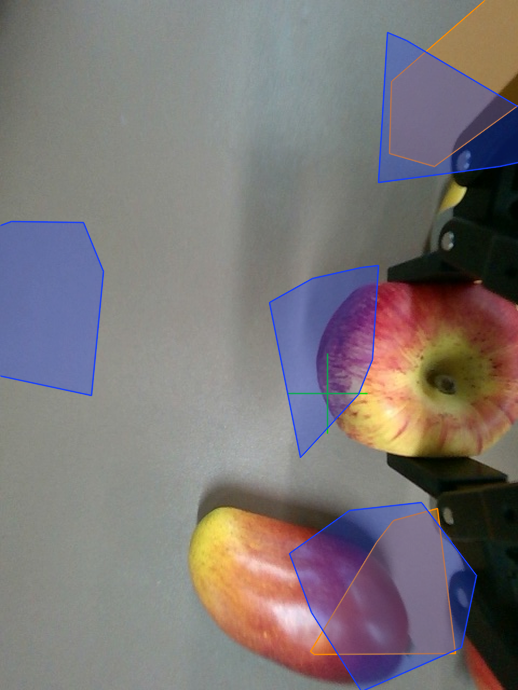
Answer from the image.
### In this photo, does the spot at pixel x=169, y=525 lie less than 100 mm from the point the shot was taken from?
No.

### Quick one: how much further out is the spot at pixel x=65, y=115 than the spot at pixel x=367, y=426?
109 mm.

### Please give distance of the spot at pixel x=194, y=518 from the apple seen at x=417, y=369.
171 mm.

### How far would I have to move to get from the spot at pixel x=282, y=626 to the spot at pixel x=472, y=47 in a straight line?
339 mm.

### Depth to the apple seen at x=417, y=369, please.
134 mm.

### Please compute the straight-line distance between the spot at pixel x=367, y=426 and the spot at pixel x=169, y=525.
159 mm.

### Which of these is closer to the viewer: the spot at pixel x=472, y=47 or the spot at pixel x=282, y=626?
The spot at pixel x=282, y=626.

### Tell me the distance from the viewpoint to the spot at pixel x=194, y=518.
245 mm.

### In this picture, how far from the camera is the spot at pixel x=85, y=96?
250 mm.

